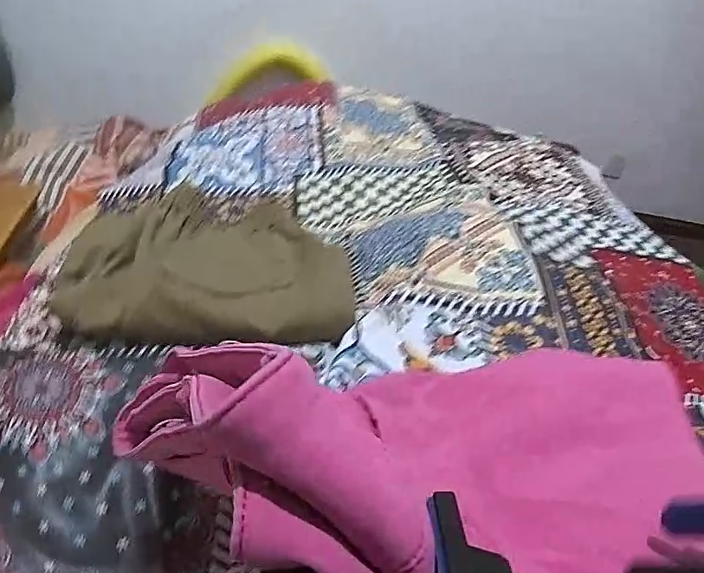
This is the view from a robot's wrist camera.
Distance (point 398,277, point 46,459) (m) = 0.31
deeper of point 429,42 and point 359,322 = point 429,42
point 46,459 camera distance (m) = 0.26
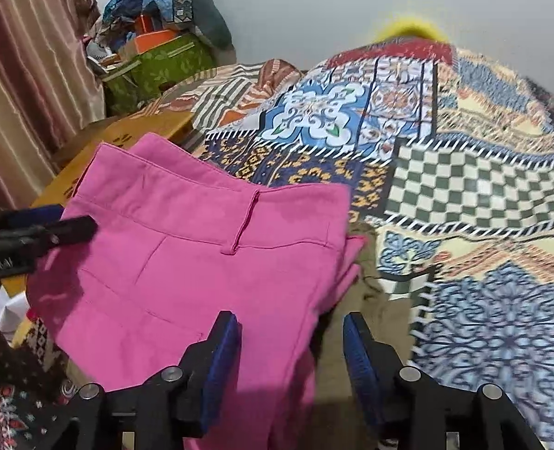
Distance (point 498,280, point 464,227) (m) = 0.08
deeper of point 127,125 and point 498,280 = point 127,125
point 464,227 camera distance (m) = 0.21
